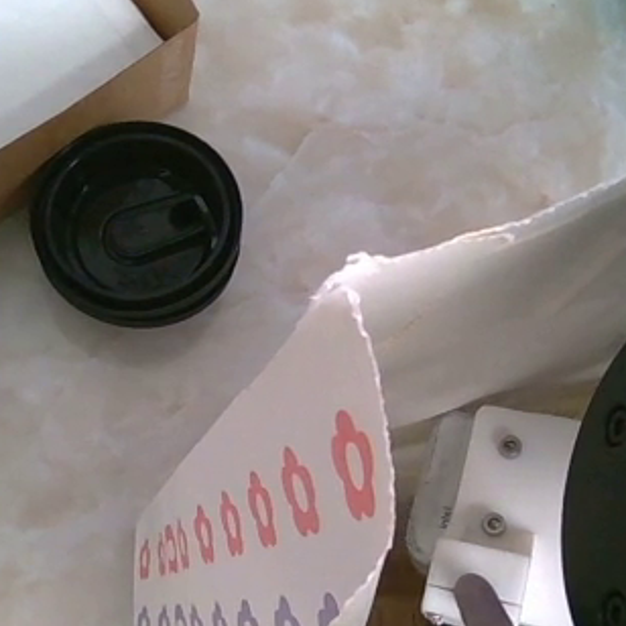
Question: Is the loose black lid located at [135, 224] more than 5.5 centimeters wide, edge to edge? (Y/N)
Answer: Y

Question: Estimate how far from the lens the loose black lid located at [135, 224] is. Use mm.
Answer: 357 millimeters or so.

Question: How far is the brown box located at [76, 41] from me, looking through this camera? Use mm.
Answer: The brown box located at [76, 41] sits about 361 millimeters away.

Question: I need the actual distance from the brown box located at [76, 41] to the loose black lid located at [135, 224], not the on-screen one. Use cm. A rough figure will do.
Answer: Somewhere around 9 centimeters.

